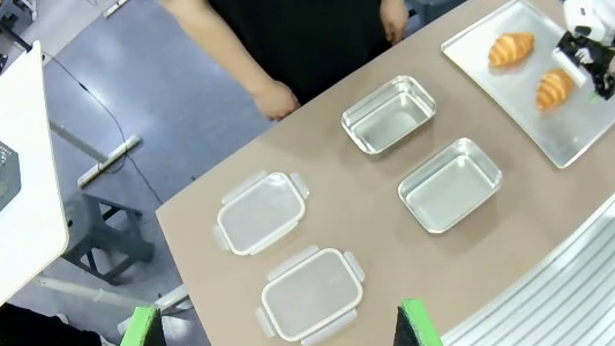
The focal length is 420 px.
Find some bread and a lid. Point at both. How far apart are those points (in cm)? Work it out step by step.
Bread: pixel (510, 47), depth: about 80.7 cm
Lid: pixel (316, 288), depth: about 81.2 cm
Difference in the image plane: about 68.5 cm
Depth difference = 81.2 - 80.7 = 0.5 cm
Distance = sqrt(difference in the image plane^2 + depth difference^2) = sqrt(68.5^2 + 0.5^2) = 68.5 cm
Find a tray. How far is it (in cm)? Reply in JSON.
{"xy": [459, 179], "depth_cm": 79.1}
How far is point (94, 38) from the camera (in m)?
3.03
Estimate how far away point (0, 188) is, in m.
1.22
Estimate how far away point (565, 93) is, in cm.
74.2
